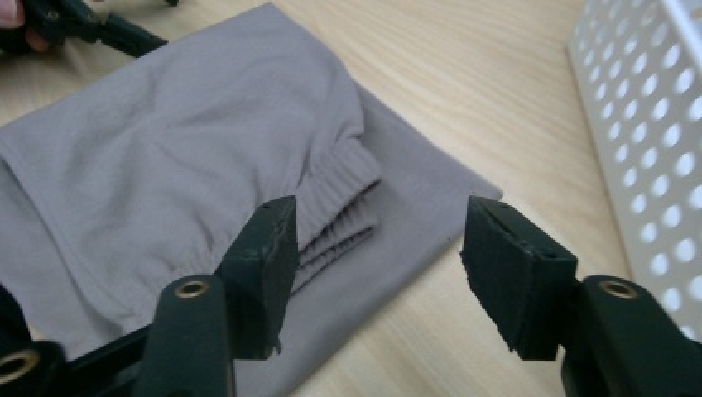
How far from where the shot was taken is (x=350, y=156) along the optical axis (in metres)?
0.178

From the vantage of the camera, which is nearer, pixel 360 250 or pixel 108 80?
pixel 360 250

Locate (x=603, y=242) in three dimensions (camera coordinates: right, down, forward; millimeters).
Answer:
(132, 22, 185)

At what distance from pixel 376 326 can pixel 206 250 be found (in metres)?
0.089

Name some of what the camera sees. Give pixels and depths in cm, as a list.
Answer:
- basket wall [653,124]: 16.3 cm

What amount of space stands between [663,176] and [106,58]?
1.213 feet

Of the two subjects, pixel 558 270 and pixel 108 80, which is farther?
pixel 108 80

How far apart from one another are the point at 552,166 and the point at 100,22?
0.311 meters

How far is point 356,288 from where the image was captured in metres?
0.177

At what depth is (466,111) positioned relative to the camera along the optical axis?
0.774 ft

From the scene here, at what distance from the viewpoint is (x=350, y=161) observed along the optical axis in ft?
0.581

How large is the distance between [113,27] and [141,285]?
0.198 m

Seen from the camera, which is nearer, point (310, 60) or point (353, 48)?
point (310, 60)

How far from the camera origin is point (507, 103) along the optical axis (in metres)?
0.237

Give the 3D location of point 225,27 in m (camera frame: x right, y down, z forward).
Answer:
(-0.091, -0.127, 0.263)

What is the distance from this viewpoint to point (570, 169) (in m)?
0.208

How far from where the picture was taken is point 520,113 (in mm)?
232

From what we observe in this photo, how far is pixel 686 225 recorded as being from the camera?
14.2cm
